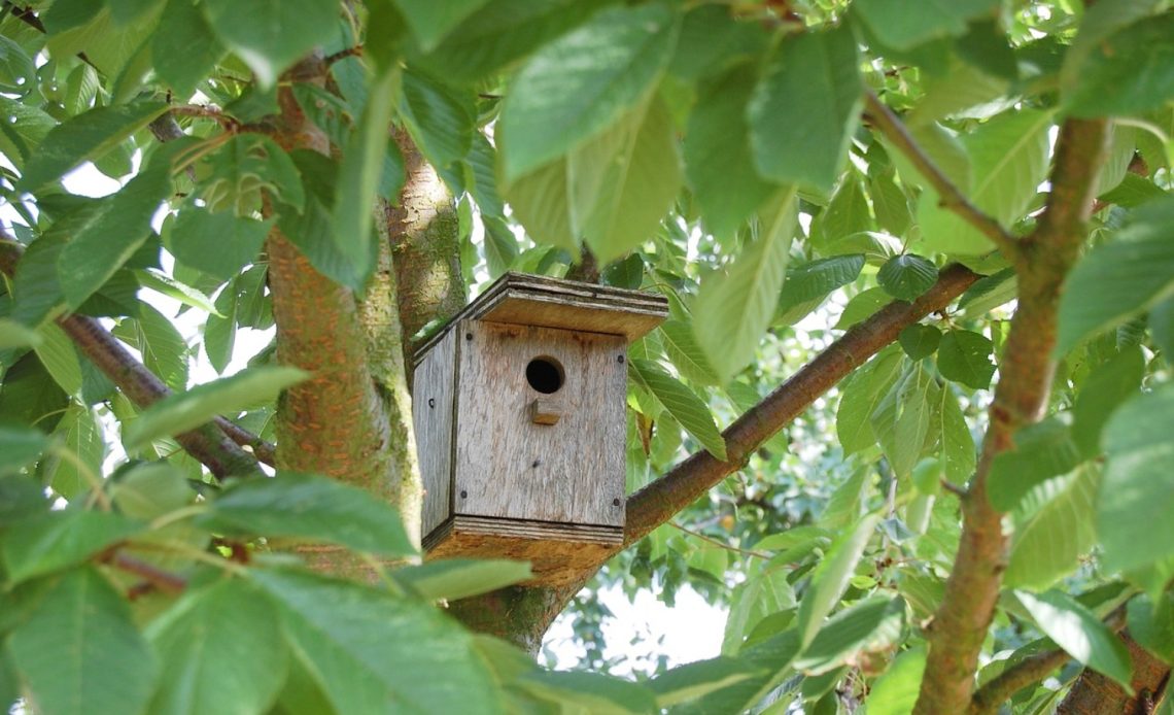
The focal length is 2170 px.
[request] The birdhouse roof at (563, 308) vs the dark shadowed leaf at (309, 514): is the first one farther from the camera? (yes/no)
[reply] yes
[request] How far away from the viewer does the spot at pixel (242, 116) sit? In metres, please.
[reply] Depth: 1.45 m.
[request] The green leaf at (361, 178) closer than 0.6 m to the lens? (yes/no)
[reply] no
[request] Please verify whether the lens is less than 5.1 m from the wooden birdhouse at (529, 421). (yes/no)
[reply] yes
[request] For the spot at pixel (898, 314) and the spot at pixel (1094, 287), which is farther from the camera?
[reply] The spot at pixel (898, 314), it's more distant.
